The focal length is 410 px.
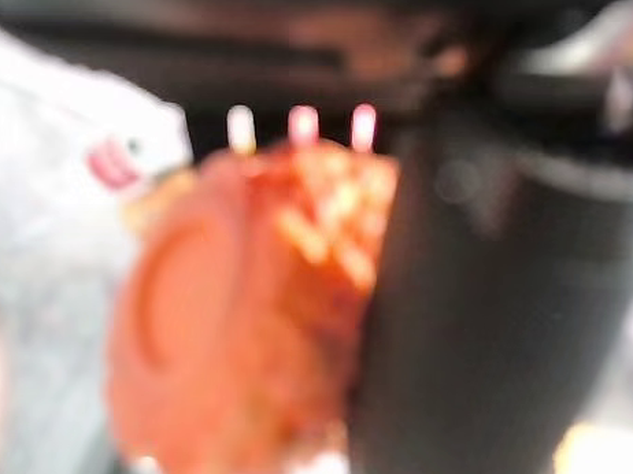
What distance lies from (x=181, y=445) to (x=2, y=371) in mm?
666

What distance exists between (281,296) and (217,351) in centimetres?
1.9

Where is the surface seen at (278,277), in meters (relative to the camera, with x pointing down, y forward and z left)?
(0.008, 0.079, 0.007)

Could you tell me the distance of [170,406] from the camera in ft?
0.30

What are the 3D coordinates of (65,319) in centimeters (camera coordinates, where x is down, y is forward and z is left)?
(14.1, 70.0, 42.9)

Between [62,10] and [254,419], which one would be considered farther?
[254,419]

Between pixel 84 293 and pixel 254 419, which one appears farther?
pixel 84 293

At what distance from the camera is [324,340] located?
7.8 centimetres

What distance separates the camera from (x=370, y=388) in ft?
0.23

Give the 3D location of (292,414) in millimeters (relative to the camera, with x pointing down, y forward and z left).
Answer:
(34, 78, 5)

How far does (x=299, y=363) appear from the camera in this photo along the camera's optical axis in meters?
0.08

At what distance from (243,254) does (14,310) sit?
0.71 meters

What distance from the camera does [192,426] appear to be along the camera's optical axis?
0.288 ft

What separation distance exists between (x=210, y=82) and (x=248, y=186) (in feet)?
0.10

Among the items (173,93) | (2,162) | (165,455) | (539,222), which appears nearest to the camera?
(539,222)

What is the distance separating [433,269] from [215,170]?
6.6 centimetres

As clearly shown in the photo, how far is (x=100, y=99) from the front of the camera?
1007 millimetres

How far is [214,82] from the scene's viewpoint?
2.55 inches

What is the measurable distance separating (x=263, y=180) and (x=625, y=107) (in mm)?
66

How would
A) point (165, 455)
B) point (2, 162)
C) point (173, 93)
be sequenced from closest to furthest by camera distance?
1. point (173, 93)
2. point (165, 455)
3. point (2, 162)

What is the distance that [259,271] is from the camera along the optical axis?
3.25 inches

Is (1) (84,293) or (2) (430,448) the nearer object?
(2) (430,448)

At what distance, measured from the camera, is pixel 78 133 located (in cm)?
89.1
